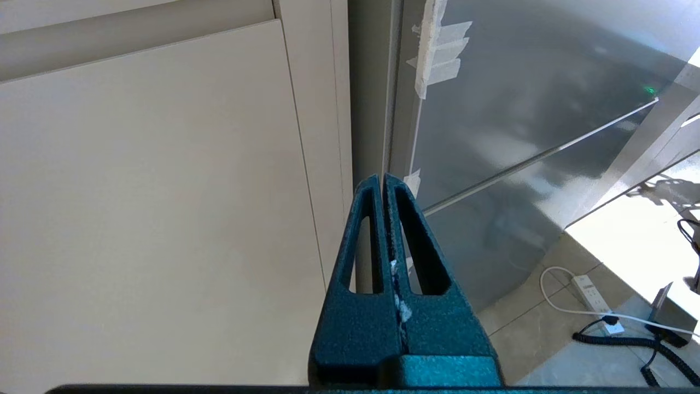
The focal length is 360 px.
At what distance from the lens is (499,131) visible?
45.3 centimetres

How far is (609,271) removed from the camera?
127.7cm

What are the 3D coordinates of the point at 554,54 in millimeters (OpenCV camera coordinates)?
(228, -161, 399)

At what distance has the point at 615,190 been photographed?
1.316 metres

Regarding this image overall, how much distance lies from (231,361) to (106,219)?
45.4cm

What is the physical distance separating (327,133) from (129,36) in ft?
0.704

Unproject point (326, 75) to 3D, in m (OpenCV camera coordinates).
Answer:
(-0.025, -0.127, 0.371)

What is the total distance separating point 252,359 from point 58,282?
0.452 metres

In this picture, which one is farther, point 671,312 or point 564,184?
point 671,312

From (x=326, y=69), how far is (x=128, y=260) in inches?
11.90

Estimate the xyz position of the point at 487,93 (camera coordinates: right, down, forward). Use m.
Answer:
(0.148, -0.114, 0.387)

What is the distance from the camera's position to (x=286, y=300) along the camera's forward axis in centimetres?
64.0

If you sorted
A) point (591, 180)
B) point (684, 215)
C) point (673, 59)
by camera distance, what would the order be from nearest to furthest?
1. point (673, 59)
2. point (591, 180)
3. point (684, 215)

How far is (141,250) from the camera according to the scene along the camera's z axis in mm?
397

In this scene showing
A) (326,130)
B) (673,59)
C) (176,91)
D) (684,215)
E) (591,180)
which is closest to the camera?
(176,91)

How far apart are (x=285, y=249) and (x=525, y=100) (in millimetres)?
379

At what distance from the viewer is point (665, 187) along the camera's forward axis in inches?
60.13

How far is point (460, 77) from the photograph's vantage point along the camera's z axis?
0.349 metres

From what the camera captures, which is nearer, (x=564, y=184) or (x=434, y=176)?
(x=434, y=176)

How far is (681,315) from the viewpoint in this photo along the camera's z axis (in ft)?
3.709

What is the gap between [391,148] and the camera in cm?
42.5

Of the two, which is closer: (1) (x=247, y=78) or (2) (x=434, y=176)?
(1) (x=247, y=78)

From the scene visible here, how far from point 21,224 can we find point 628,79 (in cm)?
77.2
